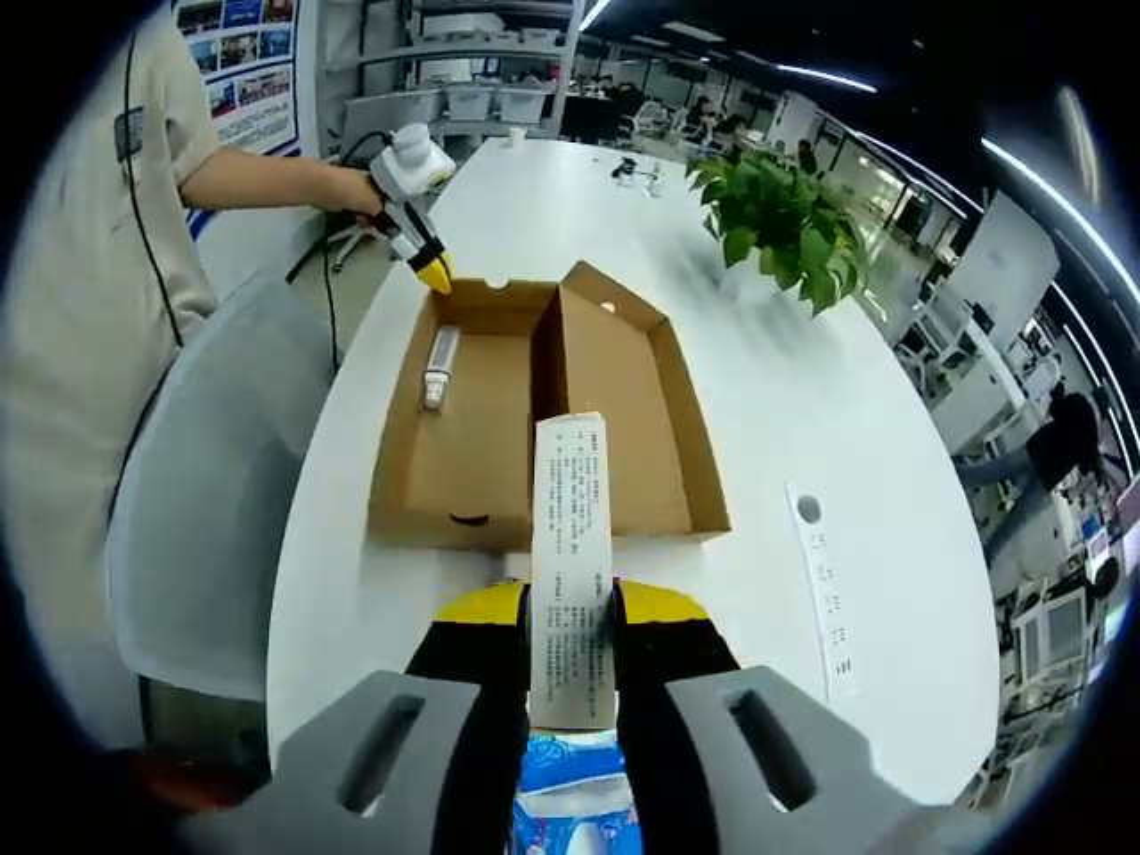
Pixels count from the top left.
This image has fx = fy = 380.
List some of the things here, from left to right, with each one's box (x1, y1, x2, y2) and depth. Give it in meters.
- open cardboard box: [369, 262, 730, 550], 0.474 m
- metal shelf: [429, 119, 554, 139], 1.675 m
- white storage bin: [499, 87, 549, 125], 1.647 m
- green potted plant: [686, 153, 869, 315], 0.474 m
- white power strip: [786, 484, 857, 704], 0.394 m

